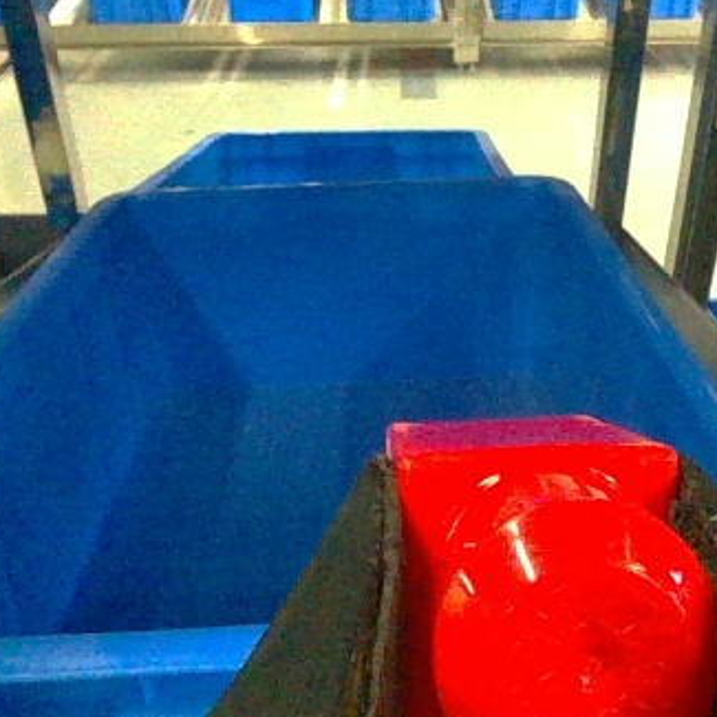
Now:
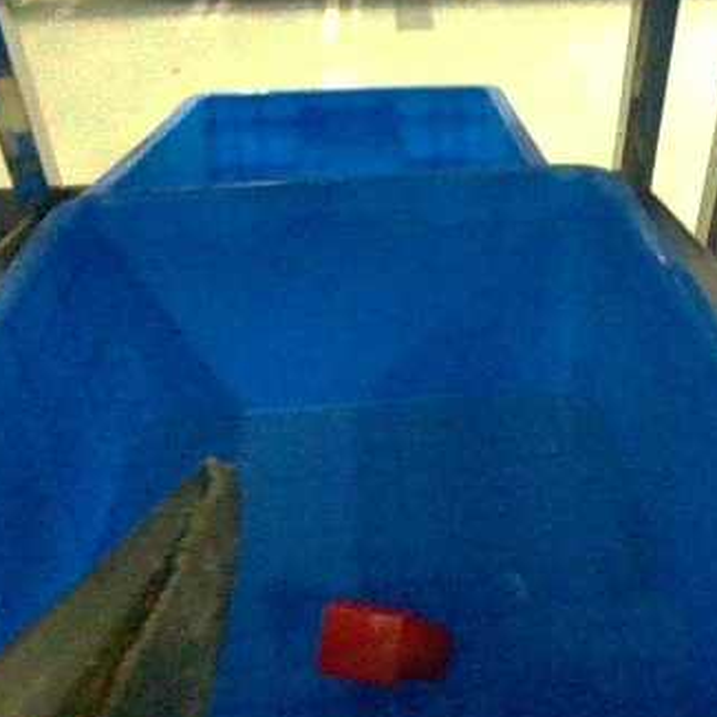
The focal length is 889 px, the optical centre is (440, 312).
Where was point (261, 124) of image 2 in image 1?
[272, 162]
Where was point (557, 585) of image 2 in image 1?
hidden
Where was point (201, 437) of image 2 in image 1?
[213, 408]
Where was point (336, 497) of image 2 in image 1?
[326, 454]
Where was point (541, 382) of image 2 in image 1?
[509, 369]
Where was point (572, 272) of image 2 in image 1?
[534, 268]
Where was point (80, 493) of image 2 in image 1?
[110, 434]
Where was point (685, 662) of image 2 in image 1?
hidden
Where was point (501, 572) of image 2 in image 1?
hidden
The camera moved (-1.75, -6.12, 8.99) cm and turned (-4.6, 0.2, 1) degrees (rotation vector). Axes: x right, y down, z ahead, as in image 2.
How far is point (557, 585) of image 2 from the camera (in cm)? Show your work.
In image 1: hidden, so can't triangulate
Depth ≈ 46.5 cm
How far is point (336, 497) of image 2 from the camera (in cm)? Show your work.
In image 1: (326, 454)
Lens distortion: small
Without the rotation = (326, 454) rotated by (4.6, -0.2, -1) degrees = (326, 384)
Parallax in y = 384 − 497 = -113 px
Pixels from centre = 384 − 312 = 72 px
Depth = (focal length × move down − pixels from centre × move ahead) ÷ parallax = (889 × (-6.12) − 72 × 8.99) ÷ (-113) = (-5440.68 − 647.28) ÷ (-113) = -6087.96 ÷ (-113) = 53.9 cm
